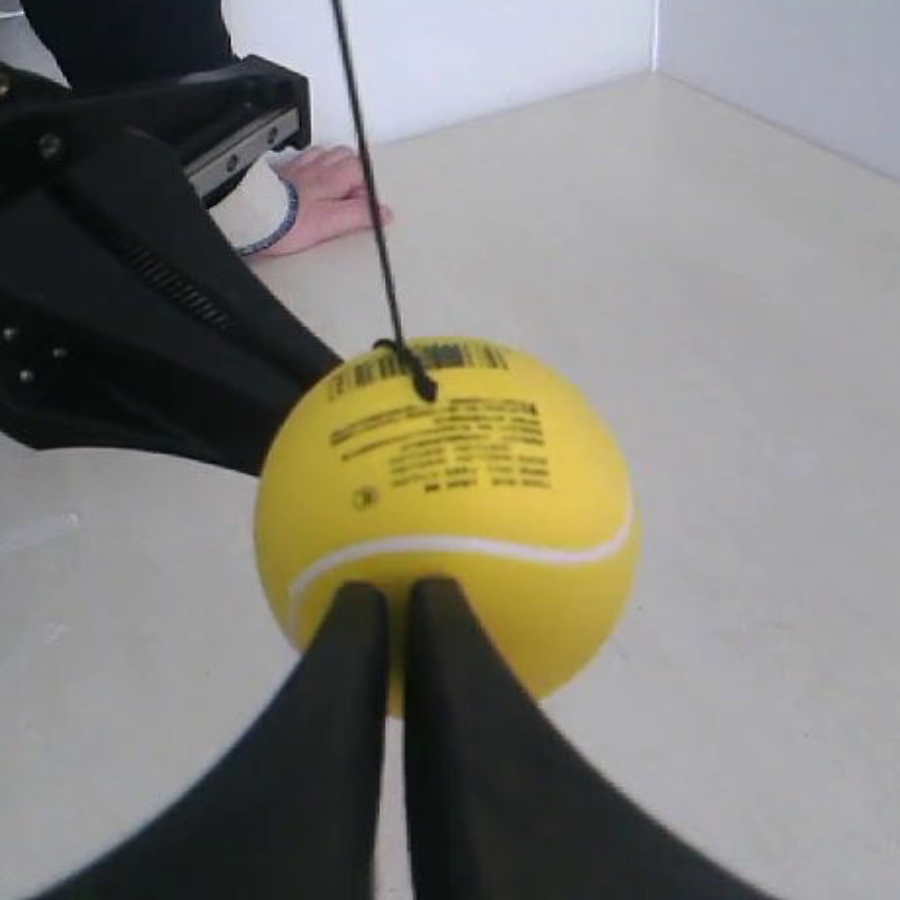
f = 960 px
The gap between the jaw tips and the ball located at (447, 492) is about 2.1 cm.
